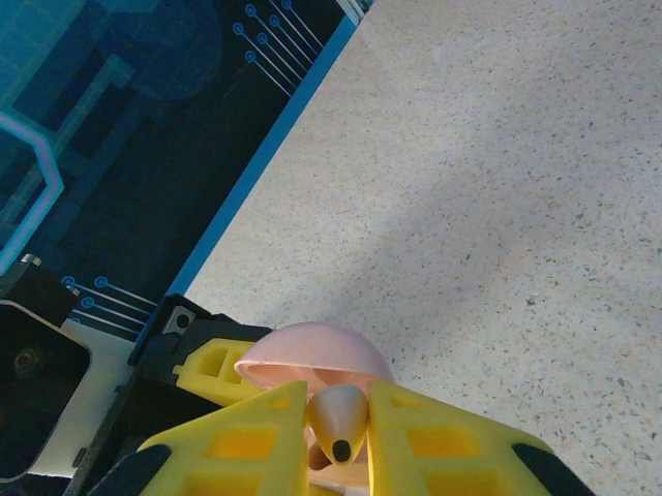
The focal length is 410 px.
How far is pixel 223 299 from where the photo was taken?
53.8cm

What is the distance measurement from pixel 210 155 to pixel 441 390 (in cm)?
53.3

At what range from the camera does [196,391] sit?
138mm

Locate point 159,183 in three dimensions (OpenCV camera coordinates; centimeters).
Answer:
(-27.0, -10.8, 63.1)

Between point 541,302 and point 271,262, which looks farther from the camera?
point 271,262

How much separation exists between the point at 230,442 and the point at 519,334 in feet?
0.846

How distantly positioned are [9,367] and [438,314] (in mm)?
277

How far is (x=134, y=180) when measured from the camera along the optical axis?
23.95 inches

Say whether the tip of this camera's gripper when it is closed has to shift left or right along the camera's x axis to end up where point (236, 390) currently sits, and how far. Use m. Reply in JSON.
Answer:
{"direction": "left", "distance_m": 0.033}

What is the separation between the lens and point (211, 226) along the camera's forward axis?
68.7 centimetres

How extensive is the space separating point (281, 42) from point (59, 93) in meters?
0.349

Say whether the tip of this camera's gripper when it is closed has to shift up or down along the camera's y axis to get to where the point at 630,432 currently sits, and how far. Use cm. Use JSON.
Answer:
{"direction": "down", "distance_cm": 6.4}

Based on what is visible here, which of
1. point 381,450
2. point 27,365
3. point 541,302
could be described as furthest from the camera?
point 541,302

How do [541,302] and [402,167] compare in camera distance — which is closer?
[541,302]

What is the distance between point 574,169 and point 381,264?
179 millimetres

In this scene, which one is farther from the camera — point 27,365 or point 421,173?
point 421,173

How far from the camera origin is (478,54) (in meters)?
0.444

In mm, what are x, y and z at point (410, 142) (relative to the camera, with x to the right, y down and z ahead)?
(86, -122, 448)

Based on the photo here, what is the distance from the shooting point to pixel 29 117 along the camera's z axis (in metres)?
0.515

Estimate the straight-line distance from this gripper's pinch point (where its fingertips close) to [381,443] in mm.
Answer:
29

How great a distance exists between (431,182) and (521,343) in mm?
183

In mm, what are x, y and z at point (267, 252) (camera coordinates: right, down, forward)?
(-84, 1, 525)

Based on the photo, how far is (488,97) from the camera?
0.403 m

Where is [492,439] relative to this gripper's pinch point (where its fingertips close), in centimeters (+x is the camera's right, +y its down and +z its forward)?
(2.4, -0.5, -2.9)

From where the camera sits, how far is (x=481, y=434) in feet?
0.215

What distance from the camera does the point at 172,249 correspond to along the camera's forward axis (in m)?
0.672

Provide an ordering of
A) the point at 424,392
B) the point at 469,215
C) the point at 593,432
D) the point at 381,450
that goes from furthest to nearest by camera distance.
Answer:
the point at 469,215 > the point at 424,392 > the point at 593,432 > the point at 381,450
